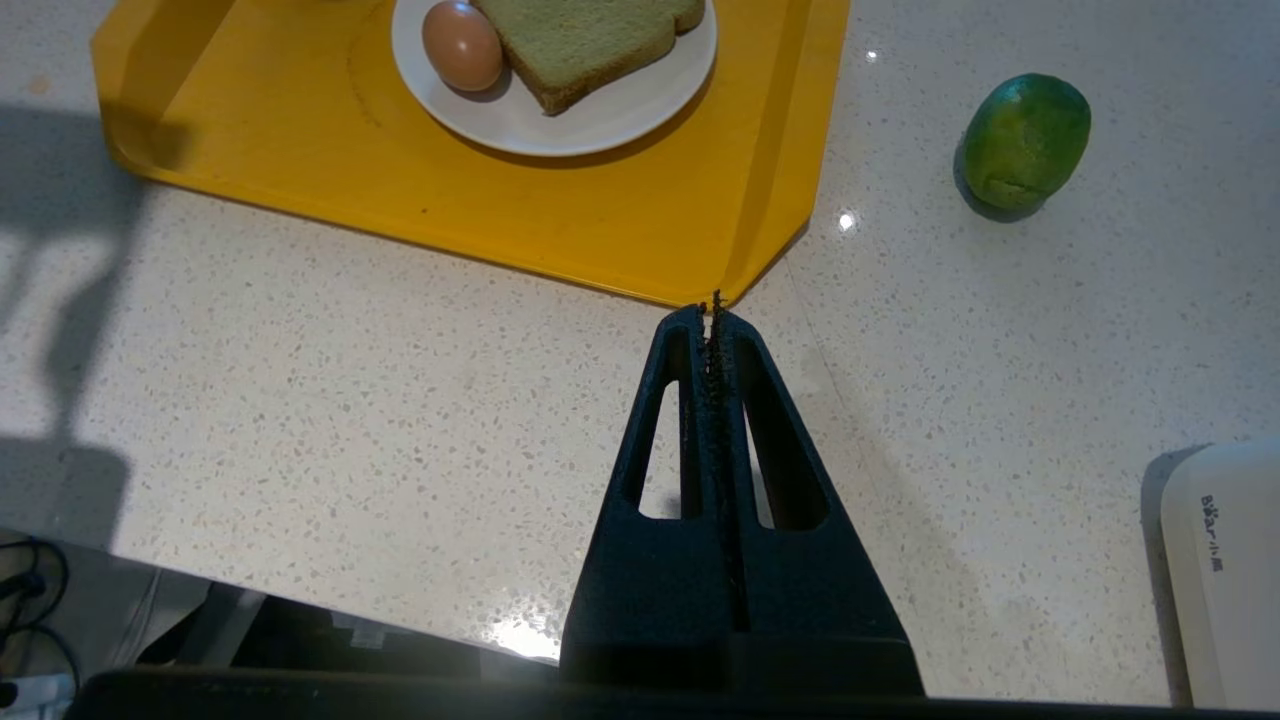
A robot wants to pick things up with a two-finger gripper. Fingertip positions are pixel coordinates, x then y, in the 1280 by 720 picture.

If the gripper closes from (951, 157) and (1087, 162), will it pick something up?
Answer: Yes

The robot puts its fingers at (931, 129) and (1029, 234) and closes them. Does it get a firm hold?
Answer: No

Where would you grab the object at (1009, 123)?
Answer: [[956, 104], [1079, 195]]

